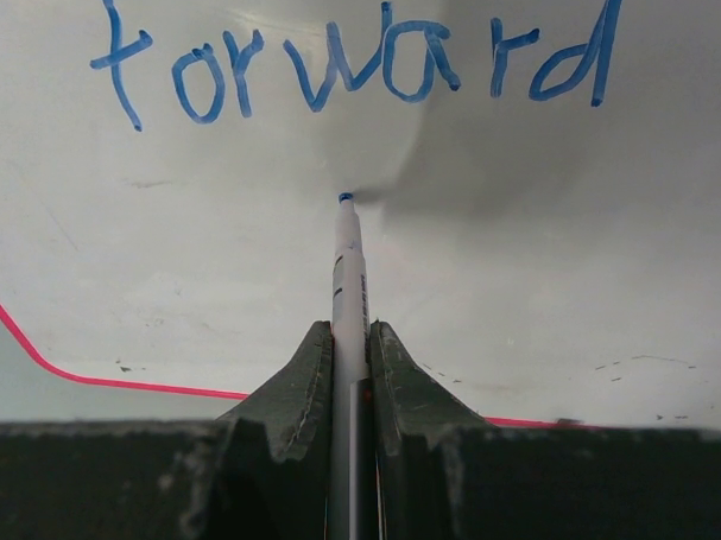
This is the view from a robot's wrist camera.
From the spot at pixel (409, 124), how far is the spot at pixel (292, 223) in millimetres? No need to be exact. Answer in a sentence.
Answer:
It comes to 61 millimeters.
Taking depth into account, what's the distance between the spot at pixel (71, 35) and the spot at pixel (626, 399) in millimetres? No need to be exact. Answer in a sentence.
Answer:
It's about 280 millimeters.
How far from the camera would you say the spot at pixel (409, 124) is in millimetres? No need to be exact. Answer in a sentence.
Answer:
The depth is 161 millimeters.
What's the distance to the spot at pixel (106, 329) from the camera position in millimetres? No need to be exact. Tell me briefly.
Answer:
Roughly 259 millimeters.
Tell me the distance between the spot at pixel (576, 129) and the spot at pixel (590, 172). In millimetres, please. No need to be exact. Tell me briefly.
Answer:
About 18 millimeters apart.
Depth to the spot at pixel (71, 35), please. In millimetres, please. No need to be exact. Answer in a sentence.
Answer:
I'd say 150 millimeters.
Let me know the depth of the spot at pixel (626, 399). In millimetres, please. No need to be exact. Tell me briefly.
Answer:
About 257 millimeters.
